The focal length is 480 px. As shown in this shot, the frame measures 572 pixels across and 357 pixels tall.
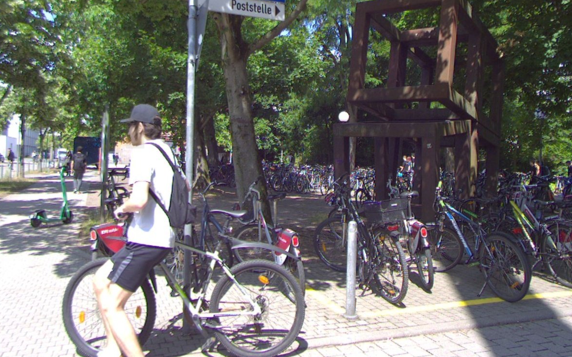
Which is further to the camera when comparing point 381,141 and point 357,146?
point 357,146

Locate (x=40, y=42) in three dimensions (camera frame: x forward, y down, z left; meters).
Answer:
(16.35, -4.62, 8.69)

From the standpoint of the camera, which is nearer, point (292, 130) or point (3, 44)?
point (3, 44)

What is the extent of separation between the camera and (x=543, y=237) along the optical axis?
19.0 feet

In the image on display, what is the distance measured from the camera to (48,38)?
1646cm

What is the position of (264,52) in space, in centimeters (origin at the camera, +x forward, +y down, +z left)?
(1649, -425, 77)

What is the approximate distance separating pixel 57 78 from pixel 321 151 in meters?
29.2

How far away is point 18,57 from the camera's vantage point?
16.2m

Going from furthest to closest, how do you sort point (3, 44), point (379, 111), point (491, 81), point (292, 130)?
point (292, 130) > point (3, 44) > point (491, 81) > point (379, 111)

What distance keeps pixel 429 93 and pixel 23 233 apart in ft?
26.8

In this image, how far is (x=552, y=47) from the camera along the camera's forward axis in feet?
27.1

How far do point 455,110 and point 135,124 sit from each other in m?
38.1

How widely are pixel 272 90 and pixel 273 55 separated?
1.48 m

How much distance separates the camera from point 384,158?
12181 millimetres

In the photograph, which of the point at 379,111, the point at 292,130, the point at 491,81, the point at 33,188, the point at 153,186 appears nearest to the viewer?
the point at 153,186

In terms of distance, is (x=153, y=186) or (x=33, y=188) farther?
(x=33, y=188)

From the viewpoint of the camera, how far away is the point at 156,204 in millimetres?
2815

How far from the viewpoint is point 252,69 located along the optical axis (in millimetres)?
15716

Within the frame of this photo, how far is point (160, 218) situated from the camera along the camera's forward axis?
2.79m

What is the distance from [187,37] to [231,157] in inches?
157

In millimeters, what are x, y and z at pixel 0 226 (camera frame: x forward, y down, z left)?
(9524, 935, 5796)

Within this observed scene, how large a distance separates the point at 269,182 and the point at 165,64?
7.68m

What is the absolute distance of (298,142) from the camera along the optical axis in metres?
40.6
